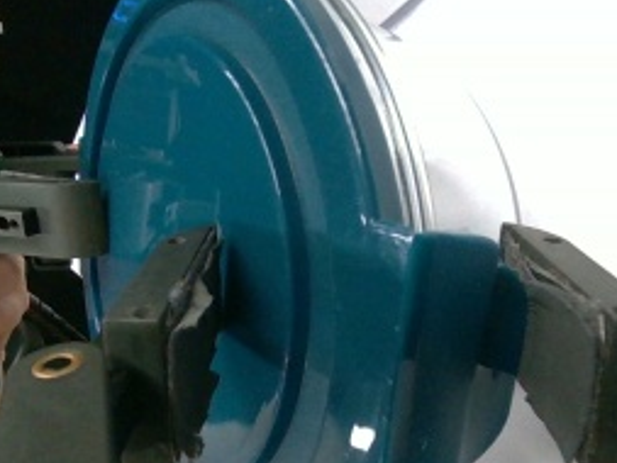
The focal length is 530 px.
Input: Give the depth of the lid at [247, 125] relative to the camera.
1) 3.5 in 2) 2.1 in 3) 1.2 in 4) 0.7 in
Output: 1) 3.5 in
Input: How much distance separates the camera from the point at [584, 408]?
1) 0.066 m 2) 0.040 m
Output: 1) 0.066 m
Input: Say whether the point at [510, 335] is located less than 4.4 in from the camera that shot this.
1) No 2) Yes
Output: 2) Yes
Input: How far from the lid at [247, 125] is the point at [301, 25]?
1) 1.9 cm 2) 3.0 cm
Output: 1) 1.9 cm
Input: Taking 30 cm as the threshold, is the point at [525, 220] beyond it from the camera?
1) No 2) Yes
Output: 1) No
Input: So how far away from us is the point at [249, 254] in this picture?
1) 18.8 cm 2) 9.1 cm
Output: 2) 9.1 cm
